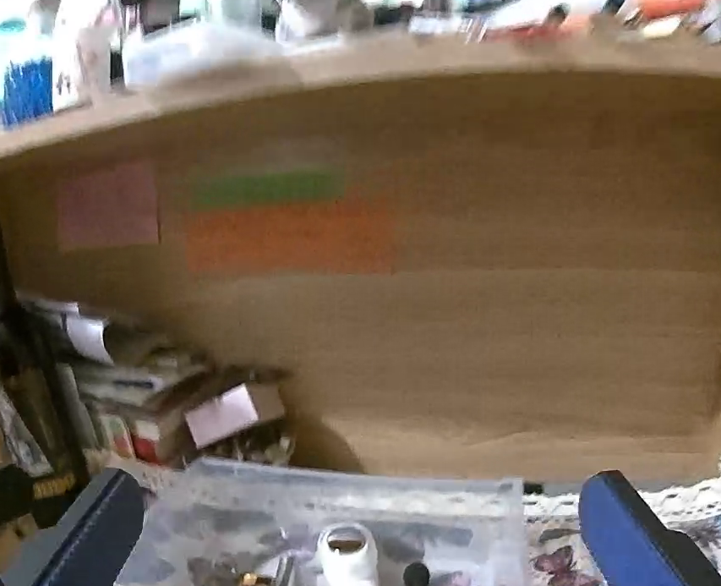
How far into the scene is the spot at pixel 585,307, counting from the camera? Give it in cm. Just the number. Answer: 43.0
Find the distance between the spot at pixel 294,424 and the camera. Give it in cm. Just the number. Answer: 51.7
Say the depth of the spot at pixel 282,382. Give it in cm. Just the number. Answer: 51.2
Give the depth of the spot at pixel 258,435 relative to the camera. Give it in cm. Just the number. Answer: 47.8
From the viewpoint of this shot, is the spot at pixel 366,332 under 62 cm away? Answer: yep
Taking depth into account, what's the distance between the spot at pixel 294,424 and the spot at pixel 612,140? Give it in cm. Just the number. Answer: 40.5
